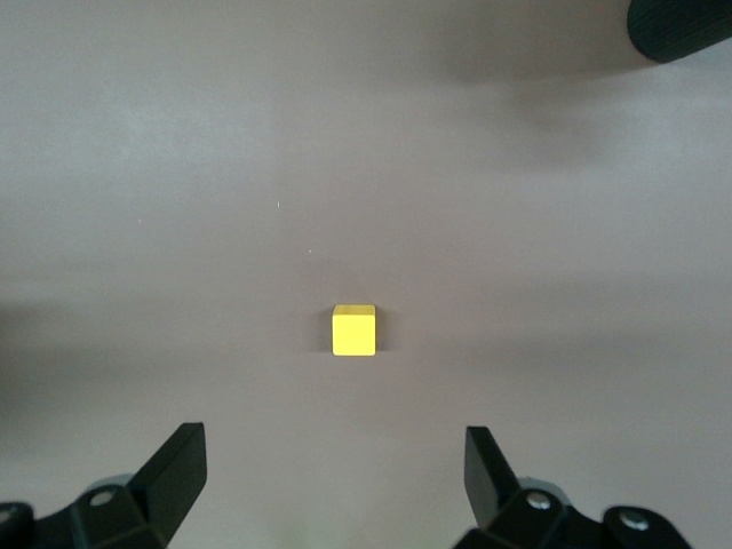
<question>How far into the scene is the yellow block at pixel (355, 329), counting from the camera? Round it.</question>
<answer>51 cm from the camera.</answer>
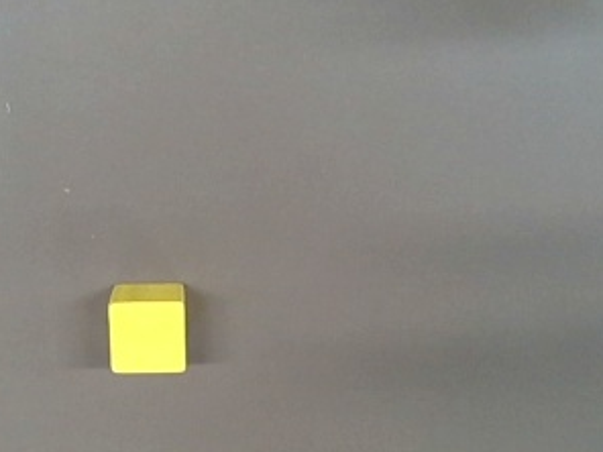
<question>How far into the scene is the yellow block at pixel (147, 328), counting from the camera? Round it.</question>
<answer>50 cm from the camera.</answer>
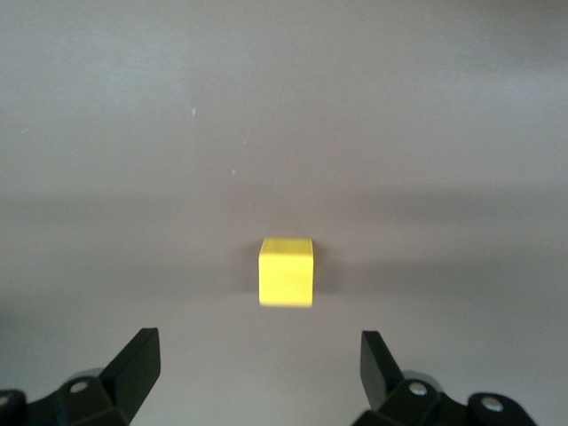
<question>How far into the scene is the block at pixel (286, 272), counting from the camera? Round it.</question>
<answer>31 cm from the camera.</answer>
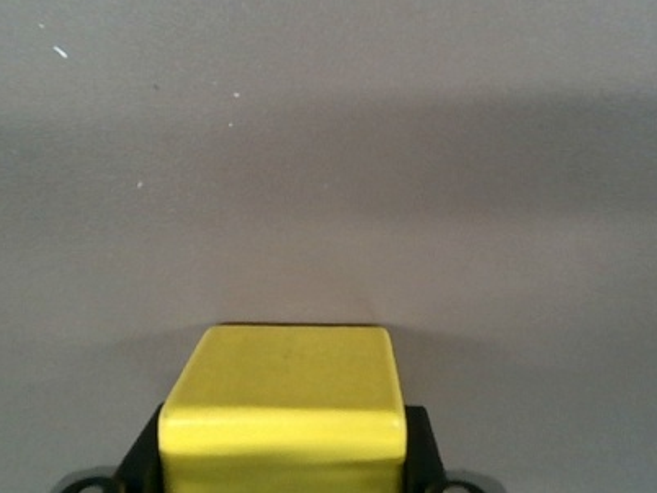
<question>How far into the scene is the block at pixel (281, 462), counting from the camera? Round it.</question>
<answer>13 cm from the camera.</answer>
